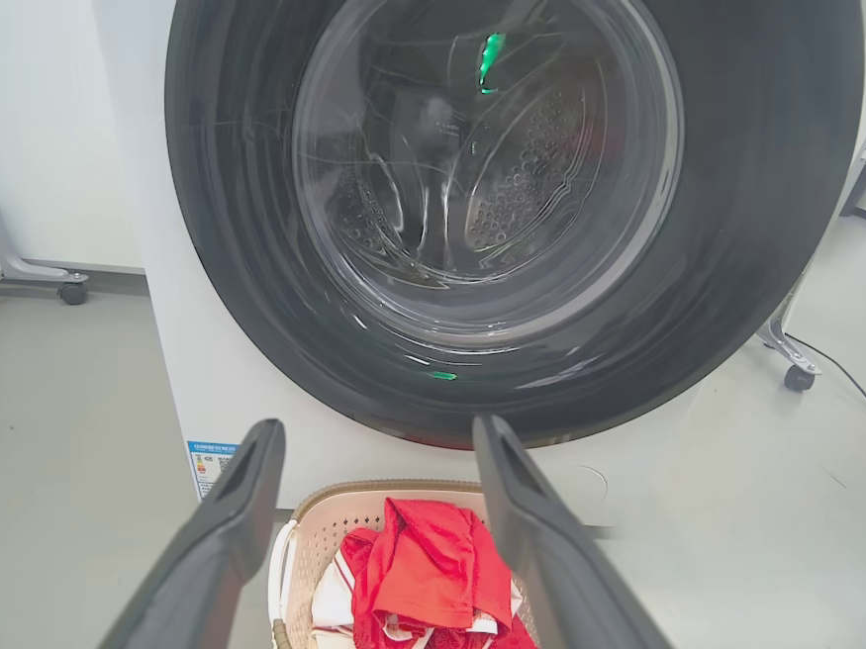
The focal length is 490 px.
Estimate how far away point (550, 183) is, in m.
0.418
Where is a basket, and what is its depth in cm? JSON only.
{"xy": [342, 508], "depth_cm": 48.9}
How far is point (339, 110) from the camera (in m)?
0.381
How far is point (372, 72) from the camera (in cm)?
37.1
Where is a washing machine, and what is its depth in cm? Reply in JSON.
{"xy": [483, 196], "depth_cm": 43.3}
